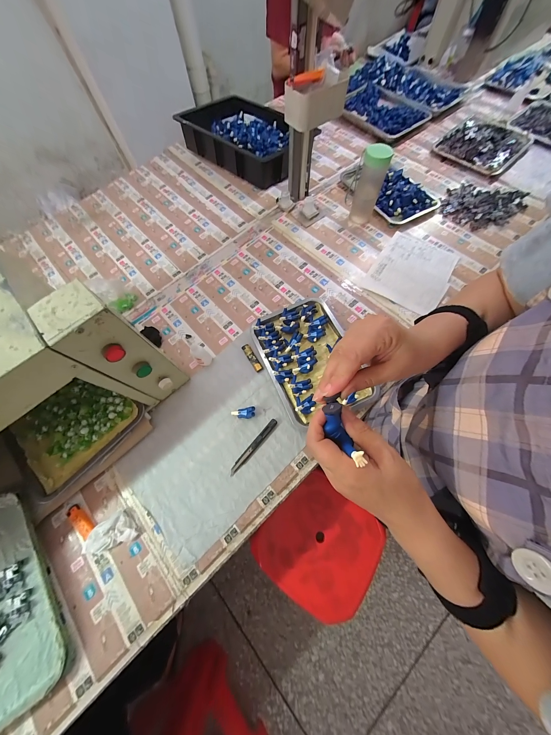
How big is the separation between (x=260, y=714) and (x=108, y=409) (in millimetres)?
1201

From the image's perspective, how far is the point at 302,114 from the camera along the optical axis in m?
0.513

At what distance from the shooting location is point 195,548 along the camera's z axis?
0.439 meters

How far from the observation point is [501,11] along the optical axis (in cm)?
85.4

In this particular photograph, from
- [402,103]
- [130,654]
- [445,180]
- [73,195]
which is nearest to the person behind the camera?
[130,654]

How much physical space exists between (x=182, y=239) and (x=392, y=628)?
5.294ft

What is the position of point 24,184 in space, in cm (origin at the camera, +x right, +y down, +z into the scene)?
(-152.2, -110.7, 140.5)

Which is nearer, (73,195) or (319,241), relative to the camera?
(319,241)

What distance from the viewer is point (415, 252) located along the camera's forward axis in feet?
2.229

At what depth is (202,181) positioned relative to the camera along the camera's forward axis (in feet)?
2.744

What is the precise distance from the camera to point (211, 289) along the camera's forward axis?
675 mm

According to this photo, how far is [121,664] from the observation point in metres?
0.382

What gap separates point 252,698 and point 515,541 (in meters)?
1.289

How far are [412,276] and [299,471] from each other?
0.571 meters

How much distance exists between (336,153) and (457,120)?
1.659 ft

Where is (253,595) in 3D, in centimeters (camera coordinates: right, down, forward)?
(-9.0, 93.4, 95.1)

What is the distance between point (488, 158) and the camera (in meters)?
0.801

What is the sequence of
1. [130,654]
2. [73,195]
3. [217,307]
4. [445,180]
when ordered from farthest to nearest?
[73,195], [445,180], [217,307], [130,654]

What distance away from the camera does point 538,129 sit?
852 millimetres

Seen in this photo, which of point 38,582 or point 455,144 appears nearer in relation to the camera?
point 38,582

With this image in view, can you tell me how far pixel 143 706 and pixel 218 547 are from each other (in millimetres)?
794

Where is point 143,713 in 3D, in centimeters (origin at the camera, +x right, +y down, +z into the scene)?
(-39.3, 103.0, 69.3)
